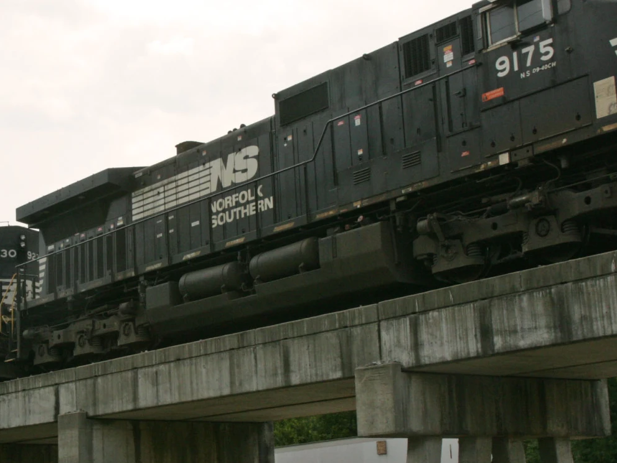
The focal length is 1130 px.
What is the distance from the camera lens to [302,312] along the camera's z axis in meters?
17.4

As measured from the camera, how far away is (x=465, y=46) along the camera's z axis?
1514cm

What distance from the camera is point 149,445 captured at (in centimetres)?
1956

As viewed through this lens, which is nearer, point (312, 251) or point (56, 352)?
point (312, 251)

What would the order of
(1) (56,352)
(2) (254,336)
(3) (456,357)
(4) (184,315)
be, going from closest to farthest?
(3) (456,357), (2) (254,336), (4) (184,315), (1) (56,352)

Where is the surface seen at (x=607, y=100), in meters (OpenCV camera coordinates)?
(3.37, -1.48, 12.96)

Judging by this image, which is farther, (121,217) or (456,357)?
(121,217)

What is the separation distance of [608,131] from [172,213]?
30.7 feet

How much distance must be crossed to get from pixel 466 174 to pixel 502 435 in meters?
3.57

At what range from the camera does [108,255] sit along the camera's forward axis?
21.6 meters

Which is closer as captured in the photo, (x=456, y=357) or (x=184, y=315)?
(x=456, y=357)

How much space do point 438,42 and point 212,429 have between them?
890 cm

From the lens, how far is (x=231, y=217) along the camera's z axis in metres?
18.7

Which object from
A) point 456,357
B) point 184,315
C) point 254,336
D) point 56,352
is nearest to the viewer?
point 456,357

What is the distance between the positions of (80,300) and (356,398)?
30.0ft

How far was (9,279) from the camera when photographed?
2613cm

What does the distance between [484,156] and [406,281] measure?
85.0 inches

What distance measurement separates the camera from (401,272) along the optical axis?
15429mm

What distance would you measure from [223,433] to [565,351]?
931 cm

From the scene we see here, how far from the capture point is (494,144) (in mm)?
14260

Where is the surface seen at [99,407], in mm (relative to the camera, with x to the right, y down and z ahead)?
(-3521, 2955, 18775)

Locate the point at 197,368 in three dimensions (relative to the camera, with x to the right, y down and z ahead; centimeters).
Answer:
(-166, 205, 1680)

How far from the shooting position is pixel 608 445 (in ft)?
148
